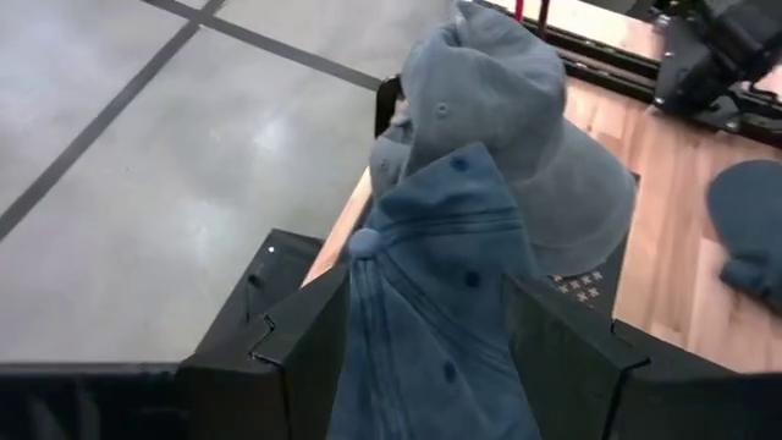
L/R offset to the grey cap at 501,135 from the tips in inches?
Right by 2.2 inches.
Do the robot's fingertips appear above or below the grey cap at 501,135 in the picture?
Below.
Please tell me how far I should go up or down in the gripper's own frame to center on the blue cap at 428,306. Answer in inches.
Down by 1.9 inches.
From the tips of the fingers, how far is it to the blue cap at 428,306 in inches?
Roughly 3.4 inches.
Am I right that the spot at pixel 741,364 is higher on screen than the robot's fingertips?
No.
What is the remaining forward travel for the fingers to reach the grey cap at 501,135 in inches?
Roughly 5.8 inches.
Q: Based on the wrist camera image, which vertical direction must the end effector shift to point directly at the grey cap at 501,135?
Up.
